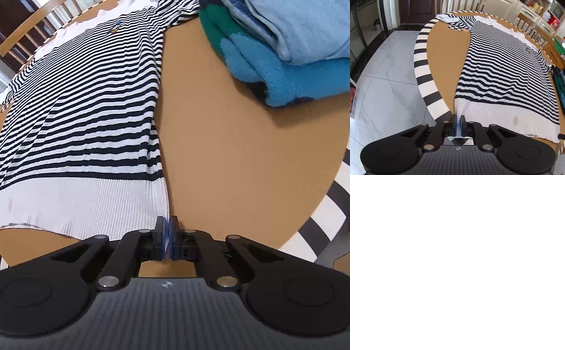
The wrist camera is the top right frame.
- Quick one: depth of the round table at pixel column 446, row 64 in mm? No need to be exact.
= 225
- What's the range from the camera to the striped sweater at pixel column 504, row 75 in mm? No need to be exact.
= 250
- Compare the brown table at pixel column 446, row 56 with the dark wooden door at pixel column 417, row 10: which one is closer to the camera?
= brown table
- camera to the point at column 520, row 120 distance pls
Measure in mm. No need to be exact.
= 198
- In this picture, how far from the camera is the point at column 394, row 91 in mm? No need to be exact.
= 897
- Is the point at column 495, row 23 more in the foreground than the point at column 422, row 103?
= Yes
